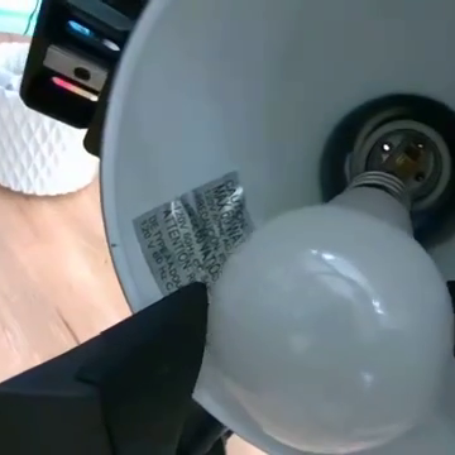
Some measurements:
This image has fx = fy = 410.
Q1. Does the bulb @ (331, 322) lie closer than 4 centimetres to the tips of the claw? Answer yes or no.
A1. Yes.

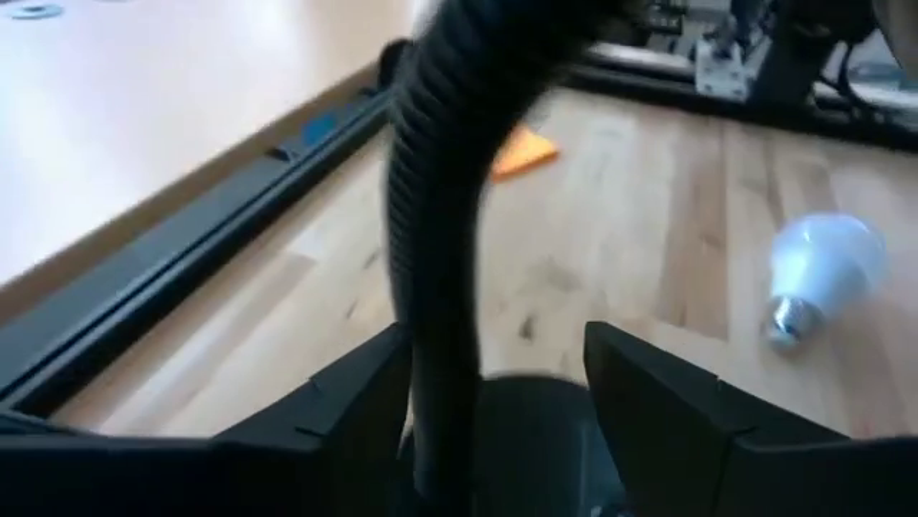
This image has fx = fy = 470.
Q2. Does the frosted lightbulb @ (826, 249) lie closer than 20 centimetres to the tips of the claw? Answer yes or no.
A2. No.

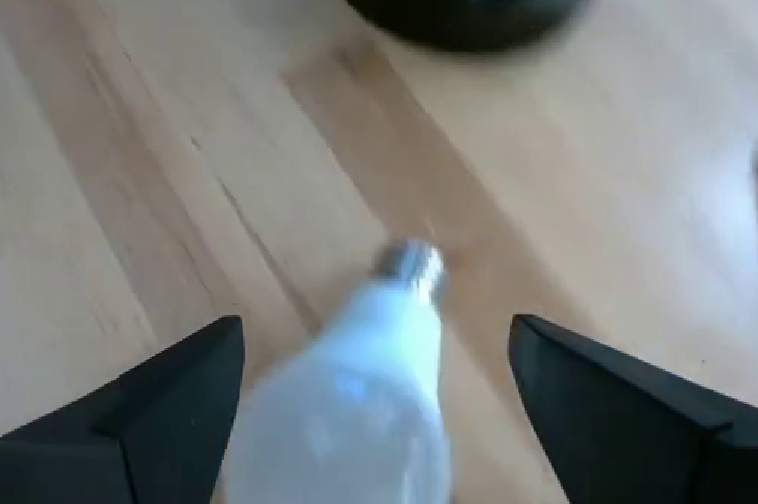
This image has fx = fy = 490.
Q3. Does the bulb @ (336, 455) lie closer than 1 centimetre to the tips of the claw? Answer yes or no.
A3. No.

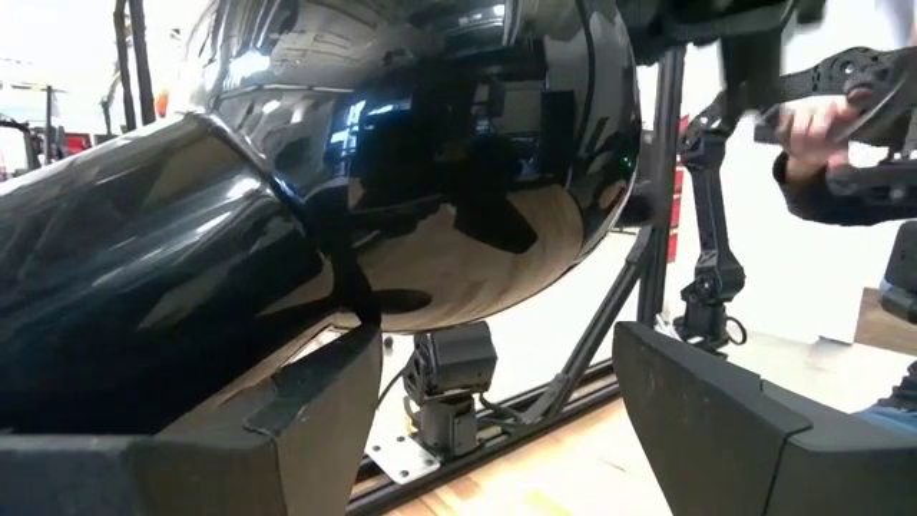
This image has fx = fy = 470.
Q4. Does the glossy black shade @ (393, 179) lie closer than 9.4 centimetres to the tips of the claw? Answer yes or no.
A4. Yes.

